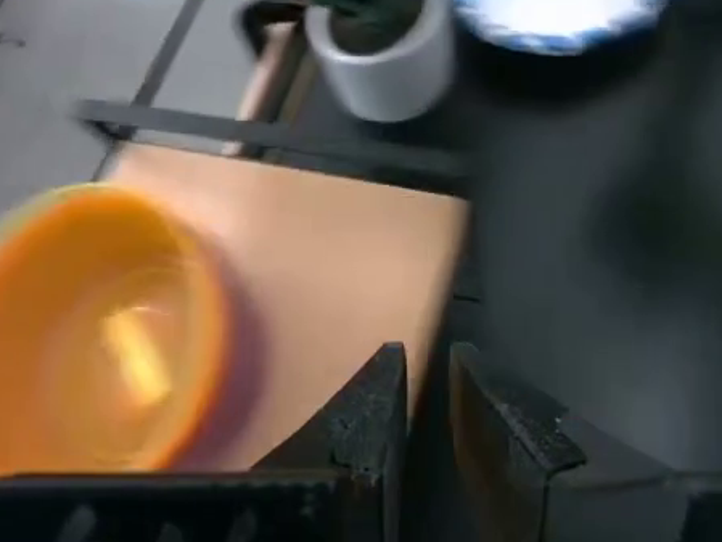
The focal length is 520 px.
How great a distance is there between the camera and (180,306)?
9.22 inches

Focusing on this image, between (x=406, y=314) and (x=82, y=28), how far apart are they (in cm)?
195.5

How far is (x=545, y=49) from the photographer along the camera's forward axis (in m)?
0.371

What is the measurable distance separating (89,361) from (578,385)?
278 millimetres

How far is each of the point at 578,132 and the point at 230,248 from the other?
27.7 centimetres

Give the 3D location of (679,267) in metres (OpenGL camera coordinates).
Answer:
(0.212, 0.002, -0.336)

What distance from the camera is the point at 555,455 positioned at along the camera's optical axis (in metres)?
0.061

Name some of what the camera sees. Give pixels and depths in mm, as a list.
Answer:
- orange bowl [71,349]: 229 mm

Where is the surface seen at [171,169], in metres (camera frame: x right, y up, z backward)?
(-0.100, 0.053, -0.279)

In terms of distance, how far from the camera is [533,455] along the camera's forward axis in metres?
0.062

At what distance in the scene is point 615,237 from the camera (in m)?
0.353

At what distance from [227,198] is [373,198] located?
76 mm

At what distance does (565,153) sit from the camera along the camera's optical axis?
0.382 meters

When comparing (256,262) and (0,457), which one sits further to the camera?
(256,262)

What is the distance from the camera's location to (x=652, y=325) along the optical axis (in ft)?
1.077

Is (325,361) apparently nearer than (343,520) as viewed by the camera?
No

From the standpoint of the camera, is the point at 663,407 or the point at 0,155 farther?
the point at 0,155

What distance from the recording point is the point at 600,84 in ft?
1.287
